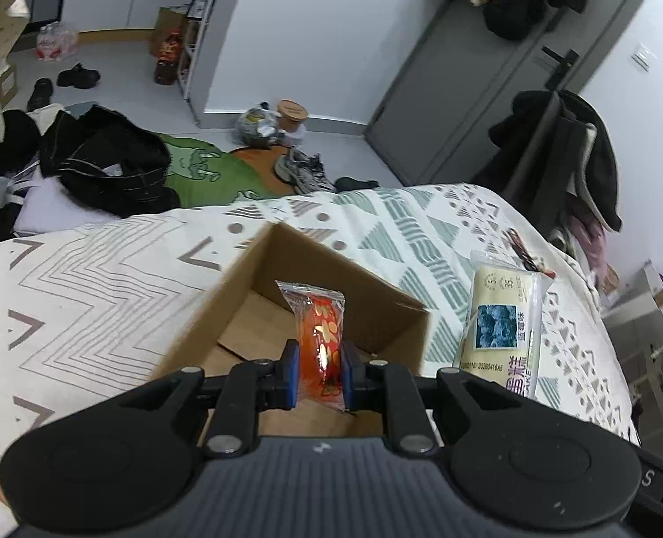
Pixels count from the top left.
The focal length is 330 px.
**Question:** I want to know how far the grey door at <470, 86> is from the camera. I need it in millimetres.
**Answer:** 1205mm

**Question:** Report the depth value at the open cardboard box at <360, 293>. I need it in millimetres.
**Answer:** 282mm

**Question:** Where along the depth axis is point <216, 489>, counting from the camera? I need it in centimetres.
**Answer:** 4.5cm

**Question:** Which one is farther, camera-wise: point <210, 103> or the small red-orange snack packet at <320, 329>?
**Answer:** point <210, 103>

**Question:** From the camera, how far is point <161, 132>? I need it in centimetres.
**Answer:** 108.7cm

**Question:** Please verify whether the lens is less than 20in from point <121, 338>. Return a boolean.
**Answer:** true

